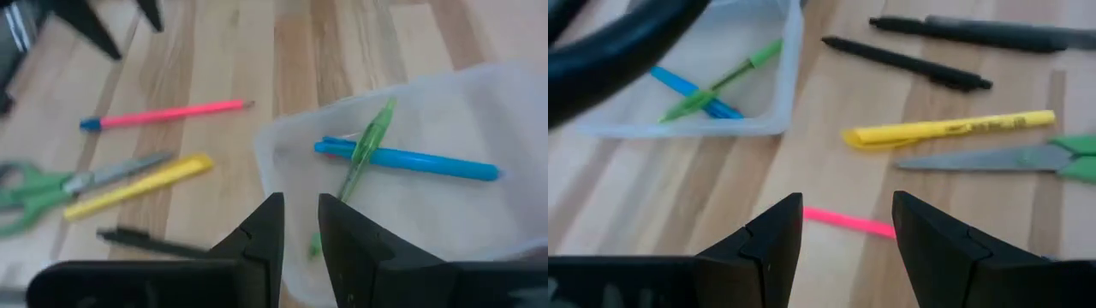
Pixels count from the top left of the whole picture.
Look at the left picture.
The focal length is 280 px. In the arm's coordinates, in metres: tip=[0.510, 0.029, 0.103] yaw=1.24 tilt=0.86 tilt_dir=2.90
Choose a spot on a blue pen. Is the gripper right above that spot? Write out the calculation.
Blue pen: pixel (409, 161)
Going straight down, the gripper lands at: (303, 251)
Error right in the picture ≈ 0.083 m
Error up in the picture ≈ 0.062 m
Picture right, in the arm's axes = (cos(yaw), sin(yaw)) = (cos(1.24), sin(1.24)) = (0.325, 0.946)
Picture up, in the arm's axes = (-sin(yaw), cos(yaw)) = (-0.946, 0.325)
Move = error right · picture right + error up · picture up = 0.083 · (0.325, 0.946) + 0.062 · (-0.946, 0.325) = (-0.032, 0.099) m
Goal = tip + move = (0.510, 0.029) + (-0.032, 0.099) = (0.478, 0.128) m
Distance to move = √((-0.032)² + 0.099²) = 0.104 m
Lined up (within 0.02 m)? 0.104 ≥ 0.02, so no
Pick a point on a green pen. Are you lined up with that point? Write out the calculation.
Green pen: pixel (366, 147)
Going straight down, the gripper lands at: (303, 251)
Error right in the picture ≈ 0.052 m
Error up in the picture ≈ 0.074 m
Picture right, in the arm's axes = (cos(yaw), sin(yaw)) = (cos(1.24), sin(1.24)) = (0.325, 0.946)
Picture up, in the arm's axes = (-sin(yaw), cos(yaw)) = (-0.946, 0.325)
Move = error right · picture right + error up · picture up = 0.052 · (0.325, 0.946) + 0.074 · (-0.946, 0.325) = (-0.053, 0.073) m
Goal = tip + move = (0.510, 0.029) + (-0.053, 0.073) = (0.457, 0.102) m
Distance to move = √((-0.053)² + 0.073²) = 0.090 m
Lined up (within 0.02 m)? 0.090 ≥ 0.02, so no
